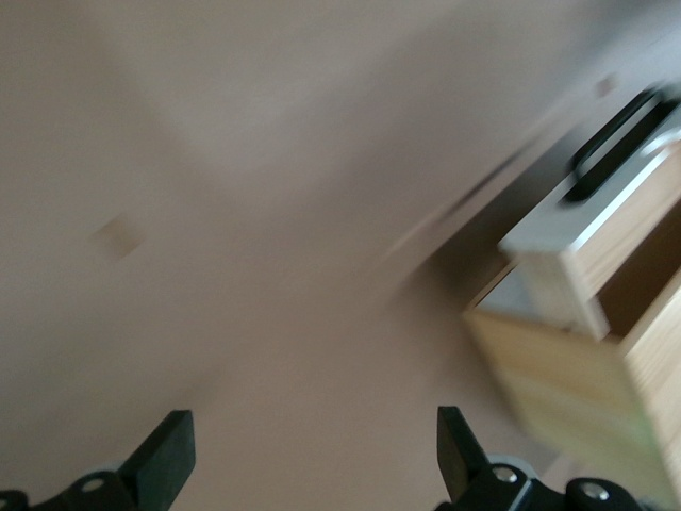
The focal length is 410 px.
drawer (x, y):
column 596, row 228
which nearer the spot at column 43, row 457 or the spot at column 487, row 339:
The spot at column 43, row 457
